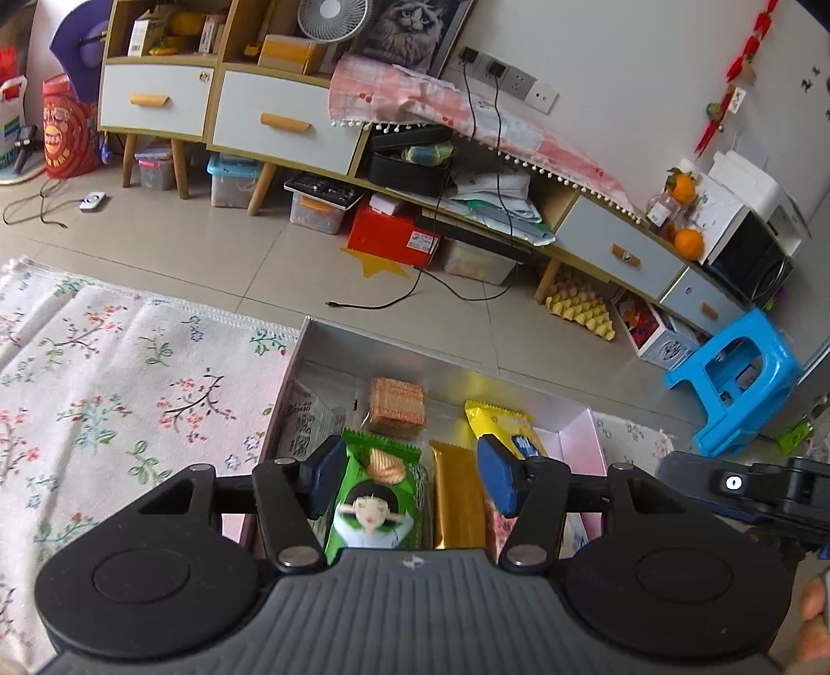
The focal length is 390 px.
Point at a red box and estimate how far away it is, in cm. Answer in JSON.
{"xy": [393, 238], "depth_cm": 95.8}
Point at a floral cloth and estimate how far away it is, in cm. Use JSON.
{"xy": [367, 90], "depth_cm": 69.6}
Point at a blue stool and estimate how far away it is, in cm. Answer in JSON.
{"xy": [736, 411], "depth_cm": 90.2}
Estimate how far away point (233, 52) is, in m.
0.617
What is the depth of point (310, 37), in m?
0.669
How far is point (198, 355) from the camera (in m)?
0.251
